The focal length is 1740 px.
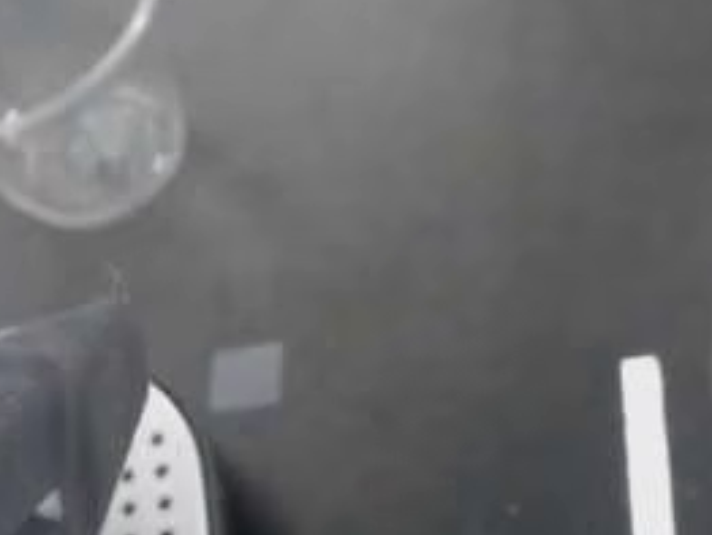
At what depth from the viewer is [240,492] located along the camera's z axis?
1.510ft

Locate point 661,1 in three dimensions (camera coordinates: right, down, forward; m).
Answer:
(0.090, -0.079, 0.510)

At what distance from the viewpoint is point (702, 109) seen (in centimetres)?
48.5

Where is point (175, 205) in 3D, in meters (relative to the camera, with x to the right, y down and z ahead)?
(-0.054, -0.019, 0.520)

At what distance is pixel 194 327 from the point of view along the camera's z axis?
19.44 inches

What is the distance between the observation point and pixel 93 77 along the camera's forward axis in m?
0.46

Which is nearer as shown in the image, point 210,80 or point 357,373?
point 357,373

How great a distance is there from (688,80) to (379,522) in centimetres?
15.6

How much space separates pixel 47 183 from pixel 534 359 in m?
0.15

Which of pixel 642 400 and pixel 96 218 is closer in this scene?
pixel 642 400

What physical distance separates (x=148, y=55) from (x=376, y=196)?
0.08m

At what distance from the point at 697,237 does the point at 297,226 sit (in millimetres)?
115

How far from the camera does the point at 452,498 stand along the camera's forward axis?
442mm

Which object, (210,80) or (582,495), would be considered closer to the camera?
(582,495)

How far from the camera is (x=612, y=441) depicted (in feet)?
1.44

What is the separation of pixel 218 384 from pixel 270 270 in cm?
3.8

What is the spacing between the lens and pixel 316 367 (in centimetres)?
47.5

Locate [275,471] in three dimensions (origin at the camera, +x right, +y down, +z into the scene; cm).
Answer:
(-2.1, 5.4, 46.1)

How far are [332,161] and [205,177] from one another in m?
0.04

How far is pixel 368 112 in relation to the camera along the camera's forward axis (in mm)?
518

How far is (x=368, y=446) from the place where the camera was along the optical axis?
45.7 cm
